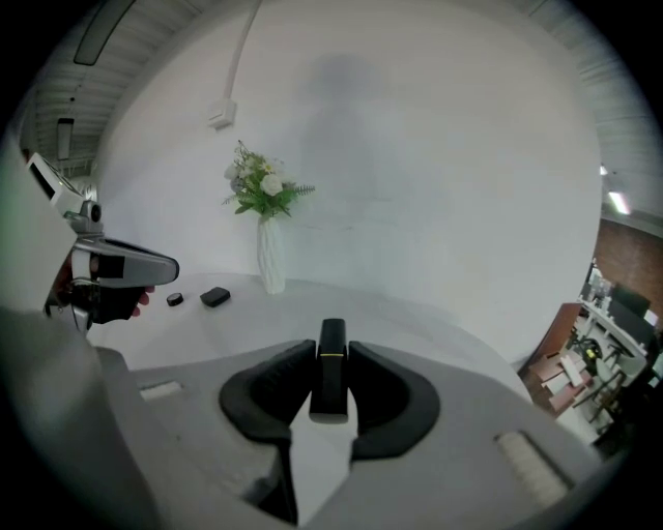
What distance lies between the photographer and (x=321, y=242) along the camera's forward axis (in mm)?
456

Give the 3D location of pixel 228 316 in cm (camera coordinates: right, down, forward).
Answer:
(-25.2, 12.5, 32.1)

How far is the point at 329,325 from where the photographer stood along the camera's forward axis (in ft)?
0.400

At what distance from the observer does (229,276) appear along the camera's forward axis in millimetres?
508

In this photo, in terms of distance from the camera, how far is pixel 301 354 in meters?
0.091

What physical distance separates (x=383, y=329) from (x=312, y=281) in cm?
27.5

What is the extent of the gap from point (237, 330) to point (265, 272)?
15.9cm

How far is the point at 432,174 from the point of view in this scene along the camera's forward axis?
341 mm

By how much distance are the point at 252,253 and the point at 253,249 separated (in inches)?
0.51

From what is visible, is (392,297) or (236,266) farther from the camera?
(236,266)

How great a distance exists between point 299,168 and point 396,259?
376mm

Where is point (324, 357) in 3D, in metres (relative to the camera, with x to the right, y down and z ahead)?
(-0.007, 0.065, 0.100)

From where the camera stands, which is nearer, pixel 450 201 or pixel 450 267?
pixel 450 201

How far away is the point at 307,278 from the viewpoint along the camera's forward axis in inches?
19.90

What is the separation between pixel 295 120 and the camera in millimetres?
344

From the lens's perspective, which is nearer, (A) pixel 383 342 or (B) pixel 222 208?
(A) pixel 383 342

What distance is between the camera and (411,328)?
312 millimetres
